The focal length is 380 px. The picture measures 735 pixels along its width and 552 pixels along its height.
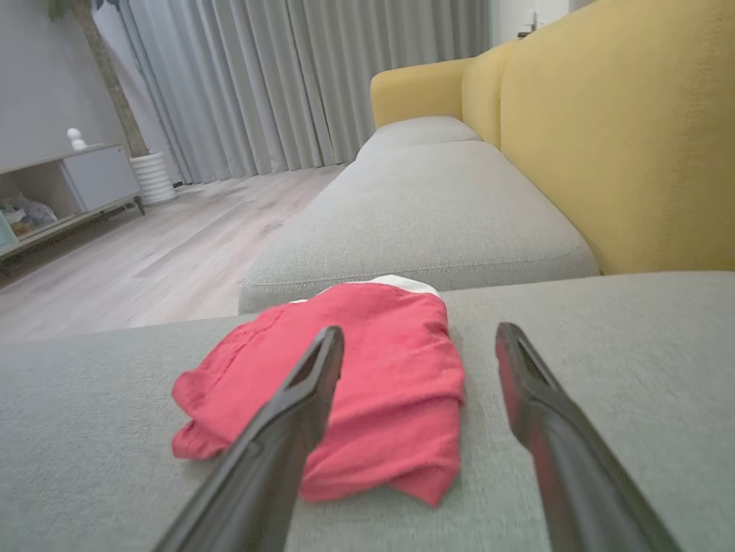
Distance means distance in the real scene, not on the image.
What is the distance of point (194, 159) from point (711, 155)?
13.058ft

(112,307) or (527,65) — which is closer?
(527,65)

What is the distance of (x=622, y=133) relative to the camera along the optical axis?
500 mm

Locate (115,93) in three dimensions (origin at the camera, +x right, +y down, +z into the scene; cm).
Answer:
(-174.2, -126.4, 289.4)

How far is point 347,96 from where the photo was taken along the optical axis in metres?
3.364

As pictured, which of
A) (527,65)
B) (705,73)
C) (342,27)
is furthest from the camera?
(342,27)

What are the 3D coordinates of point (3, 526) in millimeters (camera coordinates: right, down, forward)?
(-203, 139, 212)

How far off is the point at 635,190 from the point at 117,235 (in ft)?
8.995

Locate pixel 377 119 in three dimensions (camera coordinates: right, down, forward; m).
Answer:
(0.079, -1.069, 2.687)

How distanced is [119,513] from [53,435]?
11.5 cm

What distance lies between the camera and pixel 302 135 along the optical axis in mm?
3534

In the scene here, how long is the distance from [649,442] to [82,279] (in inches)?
86.09

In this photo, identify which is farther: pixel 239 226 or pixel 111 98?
pixel 111 98

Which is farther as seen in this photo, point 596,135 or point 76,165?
point 76,165

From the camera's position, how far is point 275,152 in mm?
3629

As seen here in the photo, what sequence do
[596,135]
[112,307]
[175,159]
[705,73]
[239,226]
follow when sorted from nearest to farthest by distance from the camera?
[705,73], [596,135], [112,307], [239,226], [175,159]

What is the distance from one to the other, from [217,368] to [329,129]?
11.519 ft

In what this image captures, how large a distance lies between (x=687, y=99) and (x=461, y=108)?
7.416 feet

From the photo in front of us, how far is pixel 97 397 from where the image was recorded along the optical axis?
1.017 feet

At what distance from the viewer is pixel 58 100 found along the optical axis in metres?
2.731

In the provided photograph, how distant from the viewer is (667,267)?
1.505 ft

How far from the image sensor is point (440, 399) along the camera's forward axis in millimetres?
202

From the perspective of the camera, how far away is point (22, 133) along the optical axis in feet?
8.094
